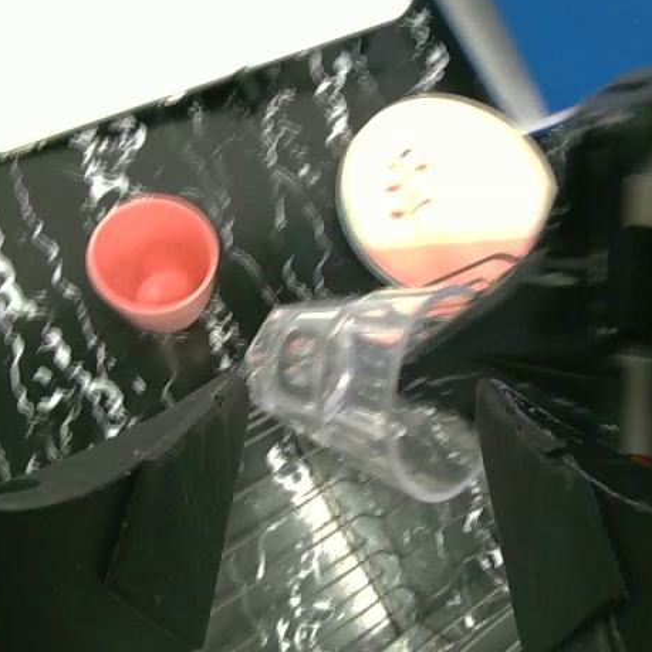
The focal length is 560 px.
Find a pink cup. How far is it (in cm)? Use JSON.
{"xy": [152, 247], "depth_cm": 40.4}
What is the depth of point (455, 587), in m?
0.449
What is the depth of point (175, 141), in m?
0.489
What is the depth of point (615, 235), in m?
0.109
